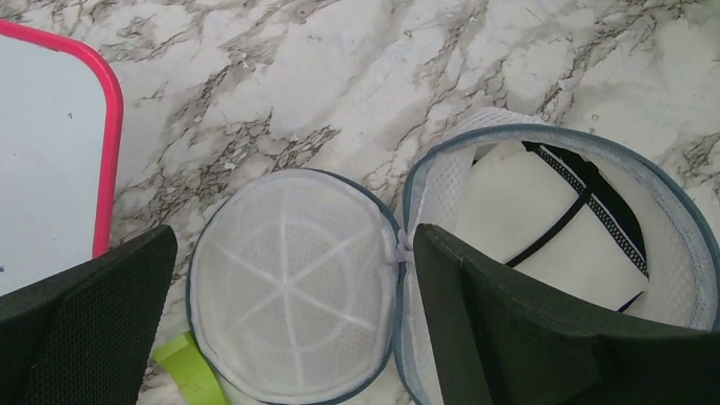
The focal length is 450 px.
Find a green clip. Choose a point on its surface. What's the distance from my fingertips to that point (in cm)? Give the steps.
Where the fingertips would meet: pixel (293, 234), depth ≈ 14.9 cm
Green clip: pixel (177, 357), depth ≈ 30.7 cm
Forward = object depth − fingertip depth = 30.7 − 14.9 = 15.8 cm
Right of the fingertips ≈ -8.7 cm
Down from the fingertips ≈ 10.4 cm
Distance = √(forward² + right² + down²) = √(15.8² + (-8.7)² + 10.4²) = 20.8 cm
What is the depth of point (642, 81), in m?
0.37
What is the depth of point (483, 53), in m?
0.38
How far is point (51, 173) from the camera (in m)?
0.20
